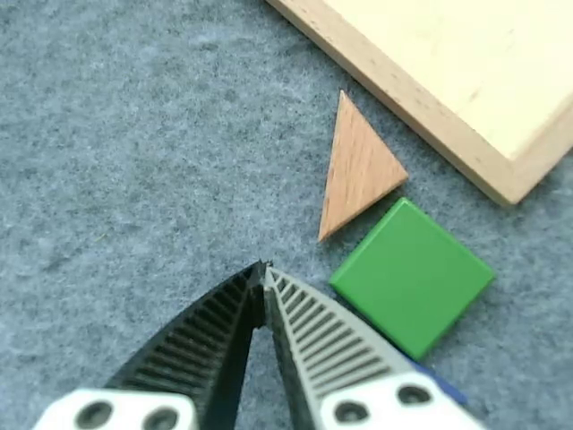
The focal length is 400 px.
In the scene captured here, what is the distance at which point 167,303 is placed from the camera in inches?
5.29

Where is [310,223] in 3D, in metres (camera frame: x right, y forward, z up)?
(0.008, 0.130, -0.002)

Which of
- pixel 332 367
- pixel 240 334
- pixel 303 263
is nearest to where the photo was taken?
pixel 332 367

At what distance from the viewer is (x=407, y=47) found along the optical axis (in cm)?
12.8

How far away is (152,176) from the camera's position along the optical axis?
138 mm

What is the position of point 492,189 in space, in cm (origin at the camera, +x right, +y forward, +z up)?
(6.0, 11.8, 0.8)

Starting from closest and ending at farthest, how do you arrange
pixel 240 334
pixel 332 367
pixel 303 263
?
pixel 332 367
pixel 240 334
pixel 303 263

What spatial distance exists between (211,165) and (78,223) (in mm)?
51

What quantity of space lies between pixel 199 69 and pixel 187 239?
2.29 inches

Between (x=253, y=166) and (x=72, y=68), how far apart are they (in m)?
0.076

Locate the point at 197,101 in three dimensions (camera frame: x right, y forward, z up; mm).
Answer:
(-30, 138, 39)

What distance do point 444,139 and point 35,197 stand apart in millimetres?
138

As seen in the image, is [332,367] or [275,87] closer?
[332,367]

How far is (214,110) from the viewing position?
5.40 inches

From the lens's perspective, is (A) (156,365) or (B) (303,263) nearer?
(A) (156,365)

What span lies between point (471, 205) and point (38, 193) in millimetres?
146

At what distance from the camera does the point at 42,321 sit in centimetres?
13.9

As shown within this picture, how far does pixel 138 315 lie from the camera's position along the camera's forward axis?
5.32 inches

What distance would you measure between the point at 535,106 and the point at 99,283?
0.150 meters

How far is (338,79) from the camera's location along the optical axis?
133 millimetres

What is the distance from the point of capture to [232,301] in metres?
0.109

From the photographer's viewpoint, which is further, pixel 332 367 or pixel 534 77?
pixel 534 77

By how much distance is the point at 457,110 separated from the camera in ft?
0.406
